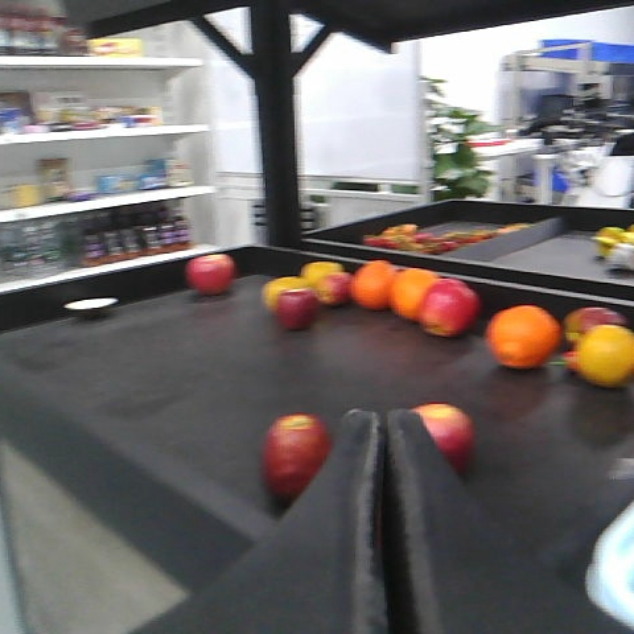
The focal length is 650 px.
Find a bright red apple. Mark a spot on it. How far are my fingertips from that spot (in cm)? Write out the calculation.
Where the fingertips would meet: at (380, 460), depth ≈ 12.0 cm
Bright red apple: at (447, 423), depth ≈ 63.9 cm
Ahead = object depth - fingertip depth = 63.9 - 12.0 = 51.9 cm
Right of the fingertips ≈ 6.5 cm
Down from the fingertips ≈ 9.4 cm
Total distance = √(ahead² + right² + down²) = √(51.9² + 6.5² + 9.4²) = 53.1 cm
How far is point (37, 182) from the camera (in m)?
3.01
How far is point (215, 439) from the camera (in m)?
0.78
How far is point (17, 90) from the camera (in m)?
2.88
